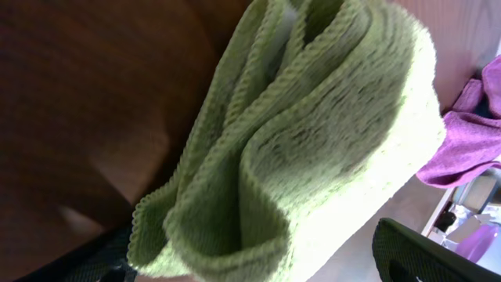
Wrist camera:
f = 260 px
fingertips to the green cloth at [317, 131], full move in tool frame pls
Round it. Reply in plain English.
2 centimeters right, 4 centimeters up and 0 centimeters forward in the gripper frame.
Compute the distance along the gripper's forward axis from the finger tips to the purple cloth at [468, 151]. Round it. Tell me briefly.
27 centimeters in the pointing direction.
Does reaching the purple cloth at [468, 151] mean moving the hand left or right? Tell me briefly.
Right!
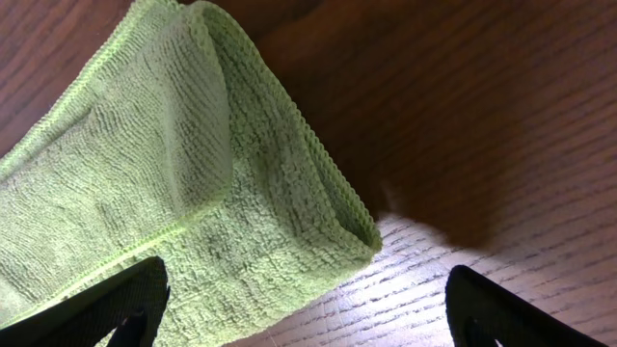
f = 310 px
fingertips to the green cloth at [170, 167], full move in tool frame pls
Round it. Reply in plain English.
5 centimeters left, 3 centimeters up and 3 centimeters forward in the gripper frame.
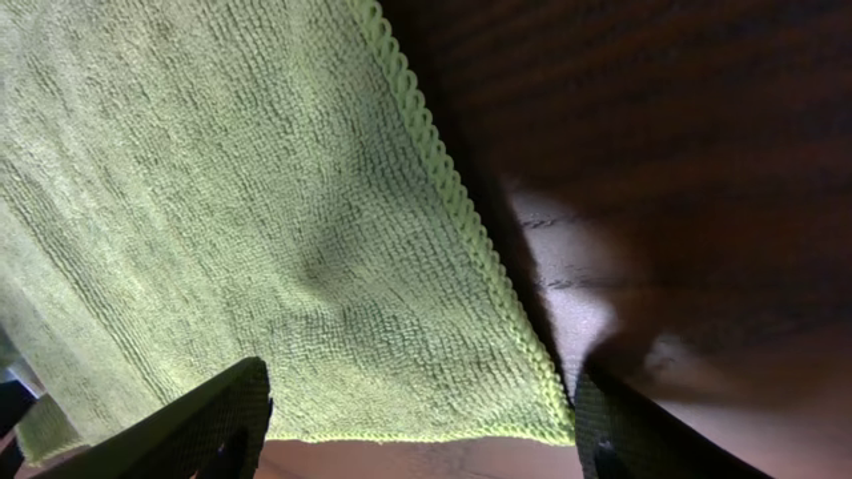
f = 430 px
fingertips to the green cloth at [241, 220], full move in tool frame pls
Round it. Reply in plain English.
5 centimeters left, 3 centimeters up and 3 centimeters forward in the gripper frame.
